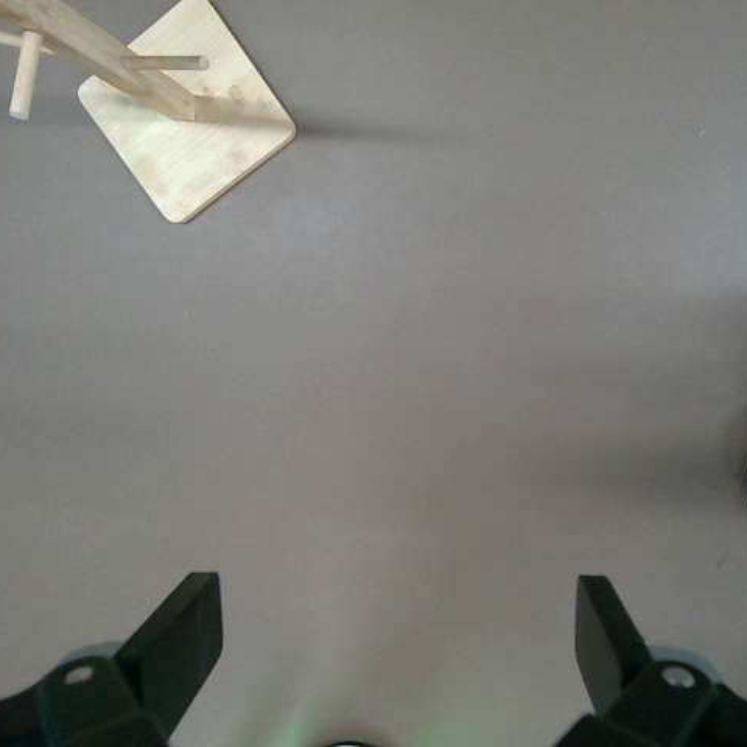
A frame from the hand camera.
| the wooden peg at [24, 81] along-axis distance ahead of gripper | 23.4 centimetres |
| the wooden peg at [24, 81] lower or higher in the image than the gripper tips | higher |
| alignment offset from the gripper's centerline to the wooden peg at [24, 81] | 25.0 centimetres left / 23.1 centimetres up |
